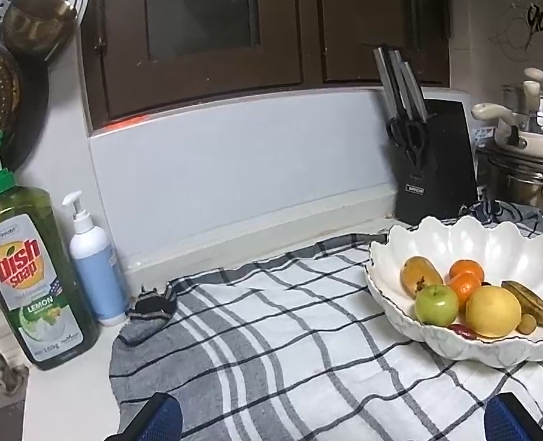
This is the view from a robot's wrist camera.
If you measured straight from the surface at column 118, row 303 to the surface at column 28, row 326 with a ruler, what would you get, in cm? It comes to 13.6 cm.
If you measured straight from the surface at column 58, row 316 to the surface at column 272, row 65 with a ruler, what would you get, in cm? It comes to 50.9 cm.
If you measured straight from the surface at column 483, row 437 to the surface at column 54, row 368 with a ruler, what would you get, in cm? It comes to 49.8 cm.
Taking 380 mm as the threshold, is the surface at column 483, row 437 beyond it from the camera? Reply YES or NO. NO
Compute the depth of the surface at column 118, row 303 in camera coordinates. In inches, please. That's 18.5 in.
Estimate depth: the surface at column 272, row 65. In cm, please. Depth: 61.3 cm.
